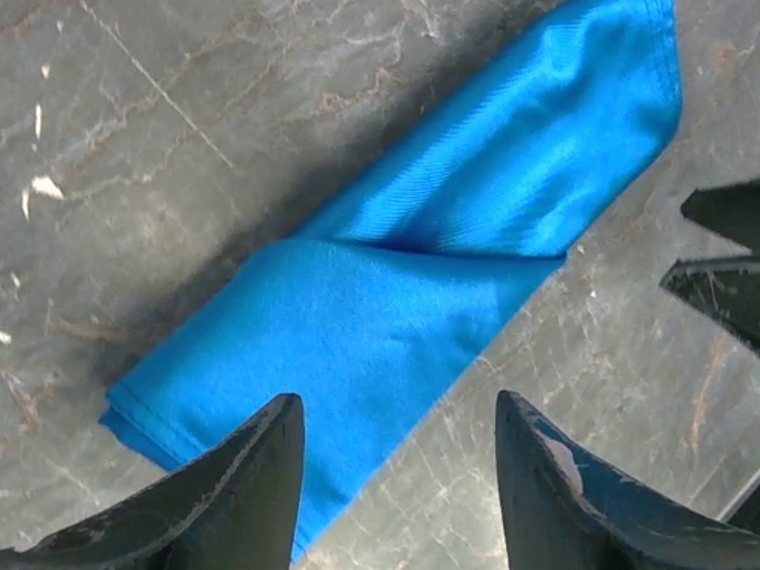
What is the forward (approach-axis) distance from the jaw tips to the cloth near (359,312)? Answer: Approximately 59 mm.
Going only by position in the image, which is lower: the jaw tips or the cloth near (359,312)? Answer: The jaw tips.
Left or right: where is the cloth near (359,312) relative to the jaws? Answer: Left.
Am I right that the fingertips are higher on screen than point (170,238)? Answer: No.
